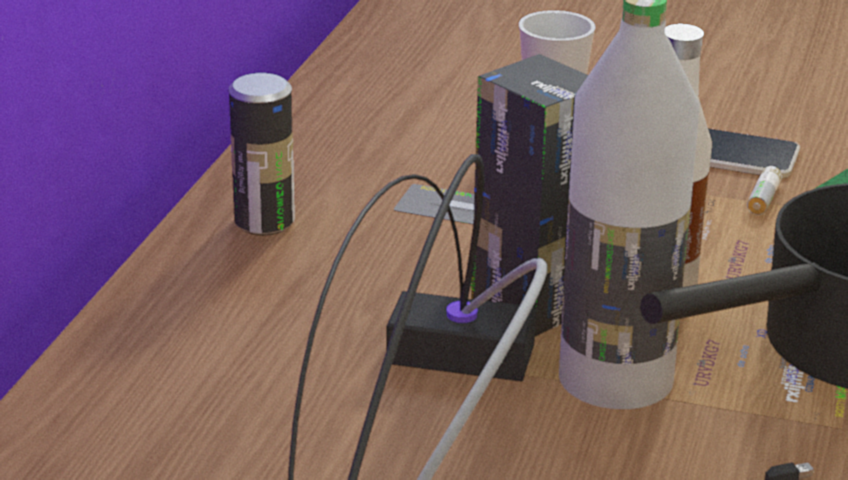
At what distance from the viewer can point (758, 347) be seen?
1463 millimetres

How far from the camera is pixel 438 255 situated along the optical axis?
158.6cm

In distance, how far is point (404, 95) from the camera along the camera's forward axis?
6.137ft

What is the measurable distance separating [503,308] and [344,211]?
26.5 centimetres

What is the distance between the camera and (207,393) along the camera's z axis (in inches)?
54.98

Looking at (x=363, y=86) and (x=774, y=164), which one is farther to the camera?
(x=363, y=86)

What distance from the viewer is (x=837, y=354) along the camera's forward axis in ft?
4.603

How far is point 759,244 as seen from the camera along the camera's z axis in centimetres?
161.0

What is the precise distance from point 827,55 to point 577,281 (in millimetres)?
733

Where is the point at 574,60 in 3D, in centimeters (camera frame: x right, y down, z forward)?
(14.1, -16.9, 173.9)

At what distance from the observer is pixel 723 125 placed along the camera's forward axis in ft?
5.969

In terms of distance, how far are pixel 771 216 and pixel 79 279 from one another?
0.615m

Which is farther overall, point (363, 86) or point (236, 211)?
point (363, 86)

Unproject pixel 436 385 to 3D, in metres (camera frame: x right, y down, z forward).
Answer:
(0.010, 0.111, 1.410)

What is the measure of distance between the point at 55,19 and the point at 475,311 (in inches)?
16.37

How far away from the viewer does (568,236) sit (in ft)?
4.451

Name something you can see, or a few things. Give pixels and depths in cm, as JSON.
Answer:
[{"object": "battery", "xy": [764, 190], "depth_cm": 166.0}, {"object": "plug", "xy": [789, 471], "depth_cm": 129.8}]

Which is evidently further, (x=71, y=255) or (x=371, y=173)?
(x=371, y=173)
